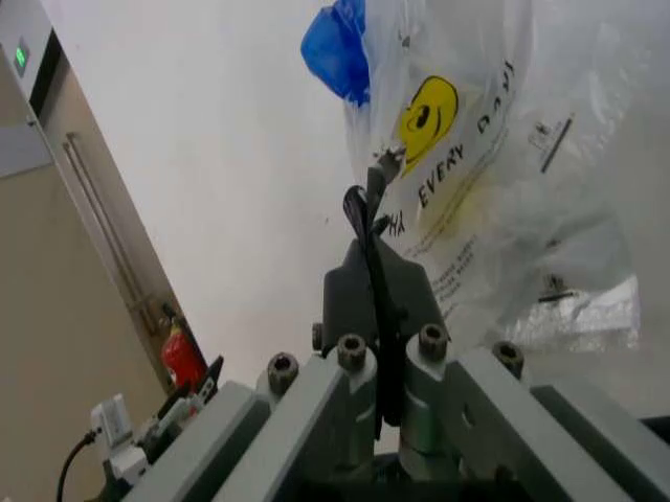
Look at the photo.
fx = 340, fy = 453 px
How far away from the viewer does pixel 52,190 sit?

Looks like 184.5 cm.

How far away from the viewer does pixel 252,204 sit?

Looks like 72.2 cm.

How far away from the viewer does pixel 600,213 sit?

Looks like 39.9 cm.

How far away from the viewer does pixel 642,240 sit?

Looks like 42.8 cm.

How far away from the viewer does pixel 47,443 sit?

Looks like 160.2 cm.

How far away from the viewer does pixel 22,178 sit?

Looks like 175.1 cm.

